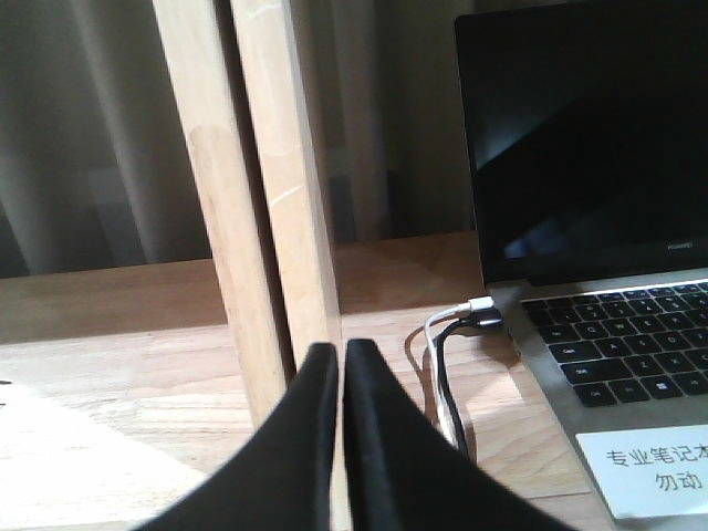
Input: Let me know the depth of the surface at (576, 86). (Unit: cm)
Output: 42.2 centimeters
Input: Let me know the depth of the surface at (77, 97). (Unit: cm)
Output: 58.2 centimeters
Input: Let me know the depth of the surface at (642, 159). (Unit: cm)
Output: 42.4 centimeters
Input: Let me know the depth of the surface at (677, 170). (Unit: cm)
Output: 42.4 centimeters
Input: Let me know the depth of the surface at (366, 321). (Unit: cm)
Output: 42.2 centimeters
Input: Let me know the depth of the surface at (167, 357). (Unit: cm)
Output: 40.8 centimeters
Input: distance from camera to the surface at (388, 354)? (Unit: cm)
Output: 38.1 centimeters
